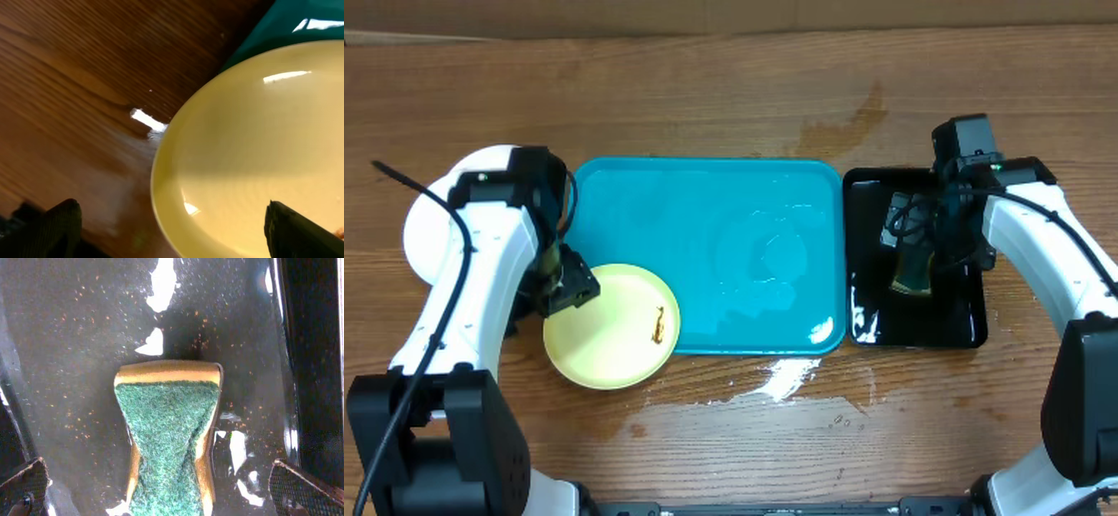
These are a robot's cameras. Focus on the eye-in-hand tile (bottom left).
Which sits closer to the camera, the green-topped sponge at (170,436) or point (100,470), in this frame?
The green-topped sponge at (170,436).
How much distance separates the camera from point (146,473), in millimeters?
~122 millimeters.
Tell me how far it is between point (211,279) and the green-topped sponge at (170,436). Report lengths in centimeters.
~8.5 centimeters.
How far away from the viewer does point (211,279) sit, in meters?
~0.125 meters.
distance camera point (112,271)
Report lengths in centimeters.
~12.5 centimeters.
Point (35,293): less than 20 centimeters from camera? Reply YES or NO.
YES.
